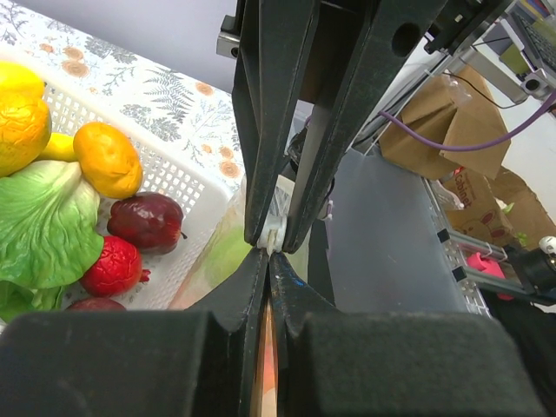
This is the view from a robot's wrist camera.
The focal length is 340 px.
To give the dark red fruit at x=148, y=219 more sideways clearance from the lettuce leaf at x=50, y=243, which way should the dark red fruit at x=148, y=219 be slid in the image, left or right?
right

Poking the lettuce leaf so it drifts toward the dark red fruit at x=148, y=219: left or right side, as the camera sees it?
left

